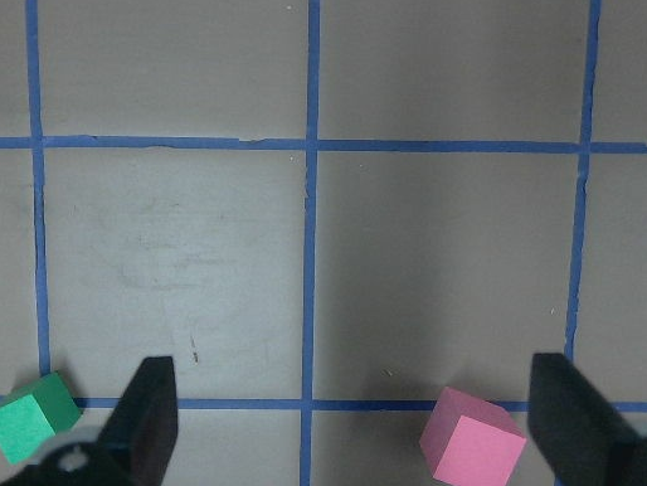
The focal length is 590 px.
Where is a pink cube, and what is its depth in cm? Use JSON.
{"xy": [471, 442], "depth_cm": 47.8}
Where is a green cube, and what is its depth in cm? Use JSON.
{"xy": [38, 411], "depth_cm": 48.2}
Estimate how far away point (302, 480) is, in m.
0.547
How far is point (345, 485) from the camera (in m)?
0.548
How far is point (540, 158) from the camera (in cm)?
51.3
